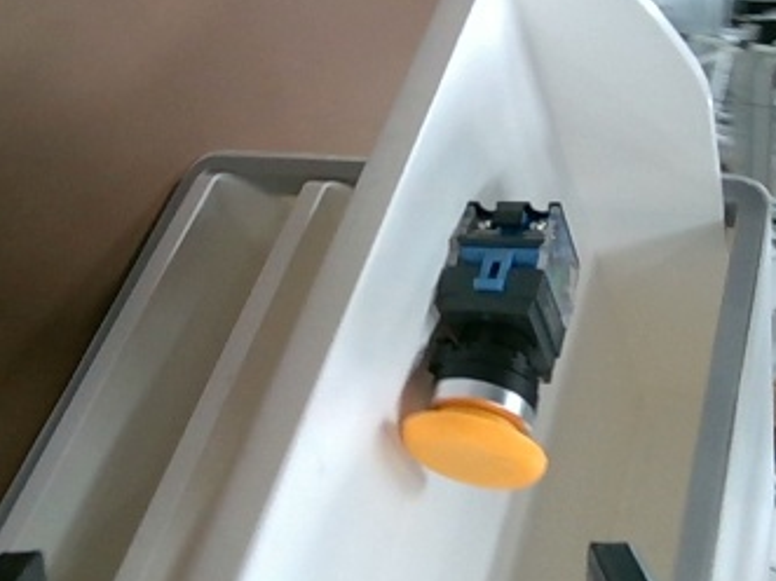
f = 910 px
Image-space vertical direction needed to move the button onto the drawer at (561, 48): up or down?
up
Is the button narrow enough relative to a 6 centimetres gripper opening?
Yep
